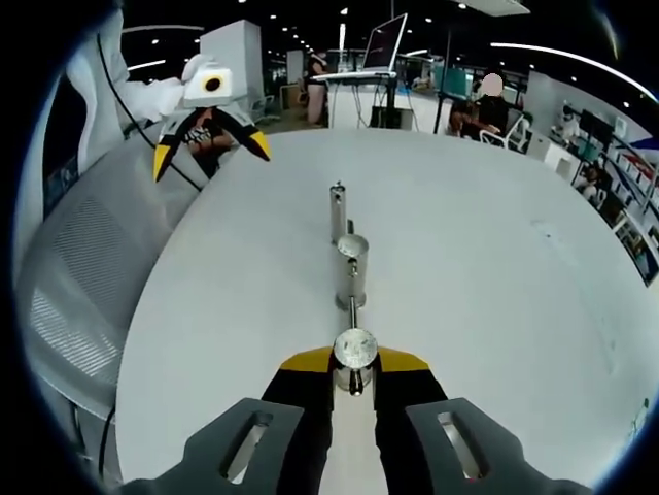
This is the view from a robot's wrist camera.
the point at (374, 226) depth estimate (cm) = 24.7
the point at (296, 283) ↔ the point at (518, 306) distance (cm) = 22.7
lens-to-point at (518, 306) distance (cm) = 16.6
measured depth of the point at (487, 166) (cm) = 42.0
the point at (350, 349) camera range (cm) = 10.1
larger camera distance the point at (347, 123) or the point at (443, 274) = point at (347, 123)
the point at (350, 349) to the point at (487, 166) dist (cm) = 54.0
